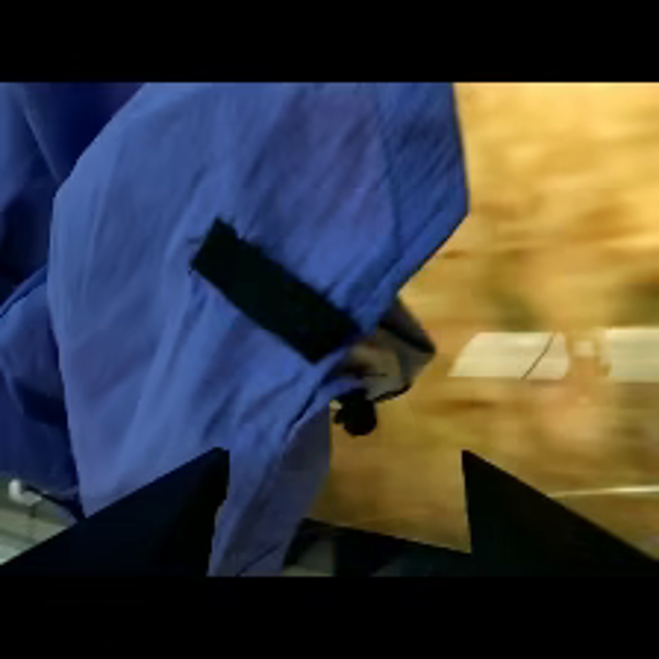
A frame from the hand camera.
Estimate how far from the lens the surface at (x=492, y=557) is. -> Roughly 14.1 cm
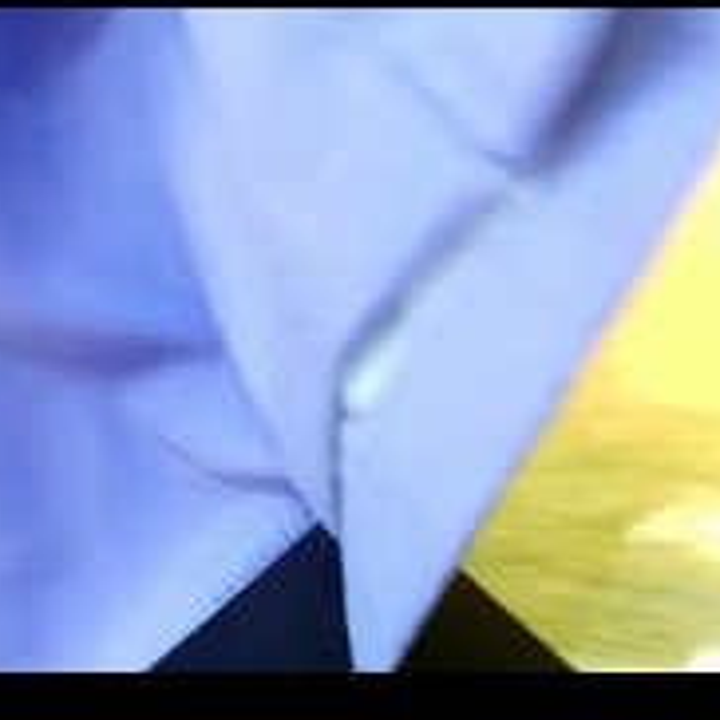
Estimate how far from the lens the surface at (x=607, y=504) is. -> Roughly 18.7 cm
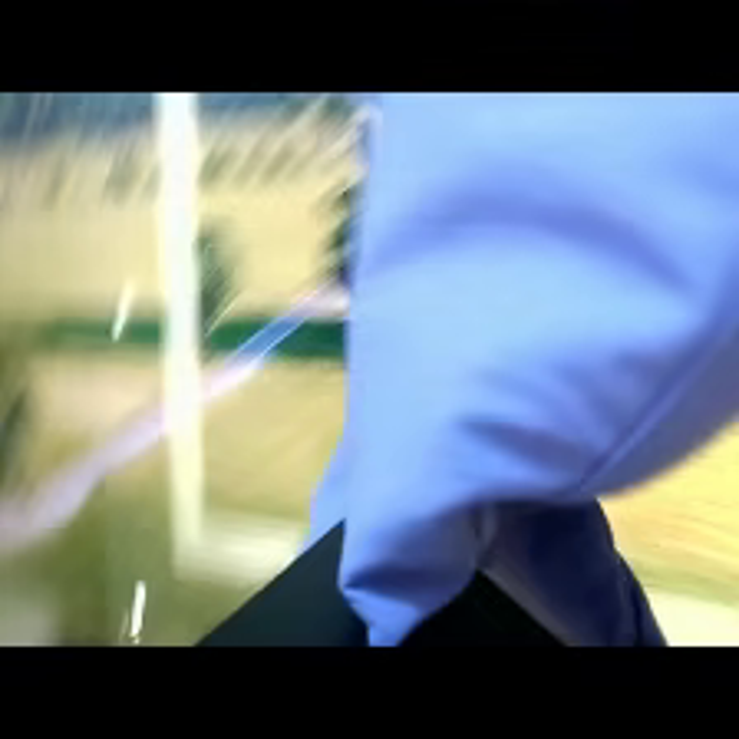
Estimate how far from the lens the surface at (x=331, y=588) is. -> Roughly 12.2 cm
